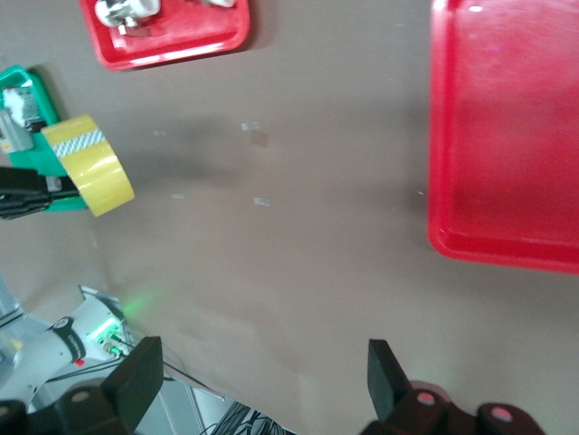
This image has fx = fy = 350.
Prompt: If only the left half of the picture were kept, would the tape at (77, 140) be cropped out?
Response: no

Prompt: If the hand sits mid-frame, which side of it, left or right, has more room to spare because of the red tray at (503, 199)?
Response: left

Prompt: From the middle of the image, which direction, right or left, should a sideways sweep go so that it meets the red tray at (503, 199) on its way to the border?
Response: right

